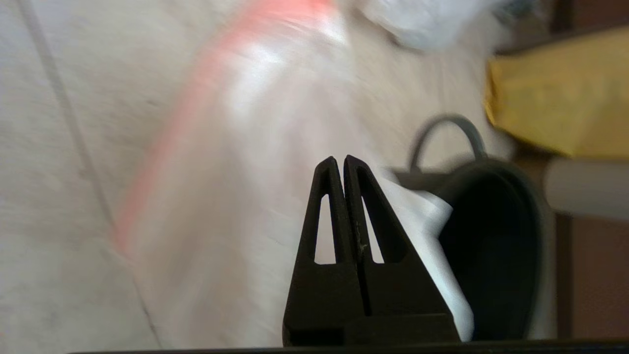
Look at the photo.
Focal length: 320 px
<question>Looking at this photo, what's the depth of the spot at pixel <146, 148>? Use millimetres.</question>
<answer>337</answer>
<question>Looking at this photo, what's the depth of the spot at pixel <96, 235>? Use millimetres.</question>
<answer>324</answer>
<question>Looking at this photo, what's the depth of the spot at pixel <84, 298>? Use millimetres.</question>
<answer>325</answer>
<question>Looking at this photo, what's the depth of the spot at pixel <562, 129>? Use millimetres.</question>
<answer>677</answer>
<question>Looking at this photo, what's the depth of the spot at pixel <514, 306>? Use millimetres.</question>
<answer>339</answer>
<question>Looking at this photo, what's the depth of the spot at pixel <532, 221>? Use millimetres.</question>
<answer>322</answer>
